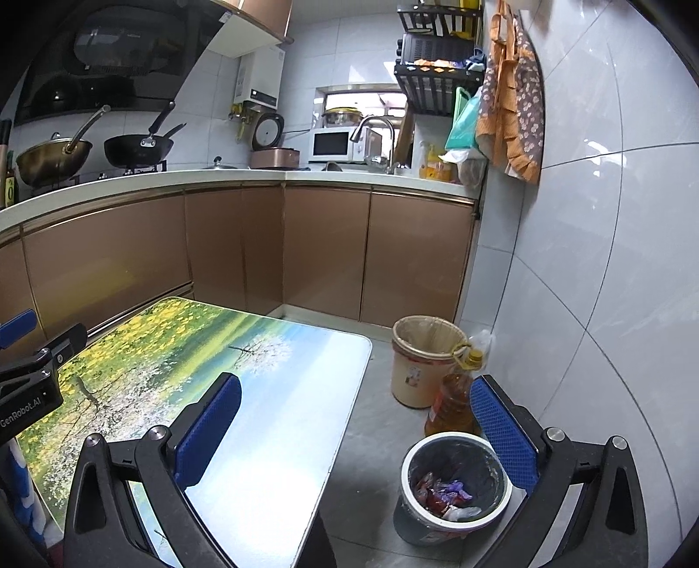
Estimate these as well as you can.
The camera sees point (296, 286) at a depth of 139.9 centimeters.
Measured from the camera, point (354, 214) is 115.9 centimeters away.
Point (354, 214) lies at a distance from point (563, 423) of about 108.3 centimeters.
As far as I can tell, point (567, 333) is 38.2 centimeters from the camera.
Comparing point (563, 423) with point (130, 239), the object at greater depth is point (130, 239).
In this image, the depth of point (376, 372) is roughly 113.3 centimeters.
The scene depth at point (530, 120) is 53.4 centimeters.
